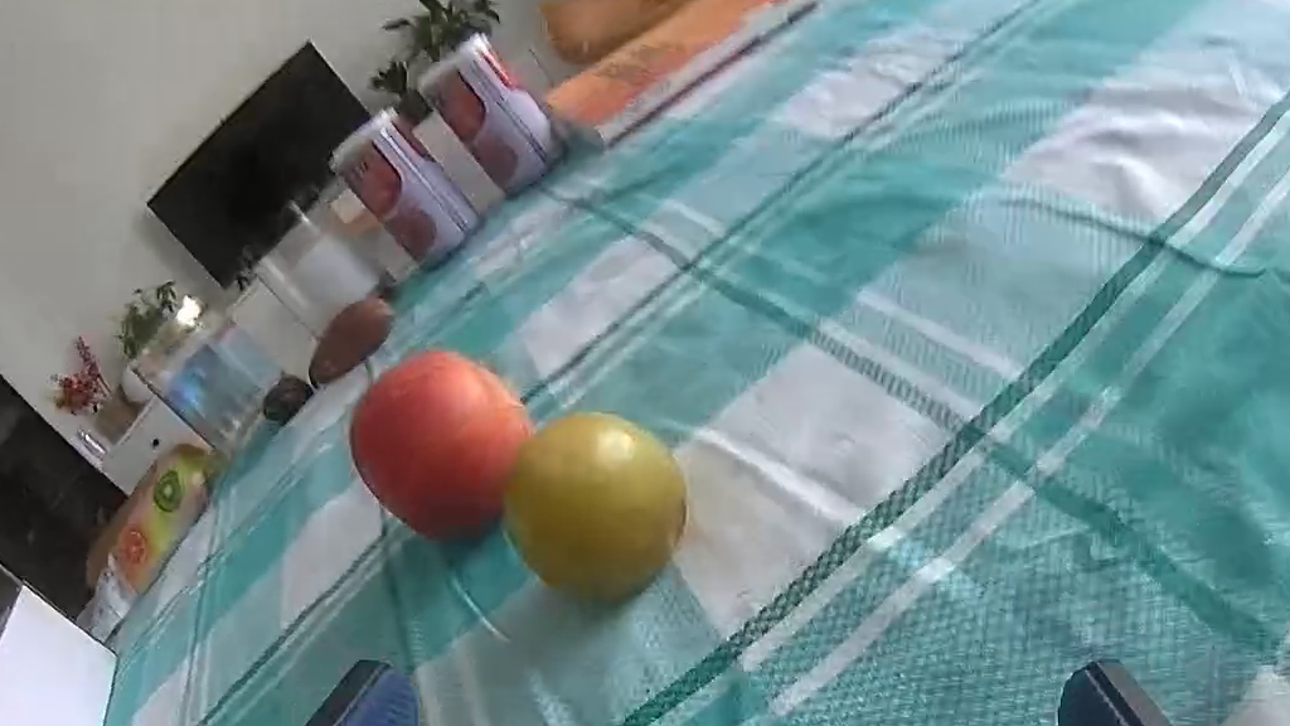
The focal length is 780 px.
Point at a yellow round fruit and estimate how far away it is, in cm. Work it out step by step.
Location: (592, 495)
Edges: (511, 472), (679, 539)
Size in the image = √((679 - 511)² + (539 - 472)²) = 181 px
Actual size ≈ 4.8 cm
Distance from the camera = focal length · actual size / size in the image = 780 · 4.8 / 181 = 20.7 cm
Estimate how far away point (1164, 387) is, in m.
0.16
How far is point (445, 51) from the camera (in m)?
2.40
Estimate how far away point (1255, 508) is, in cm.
13.3
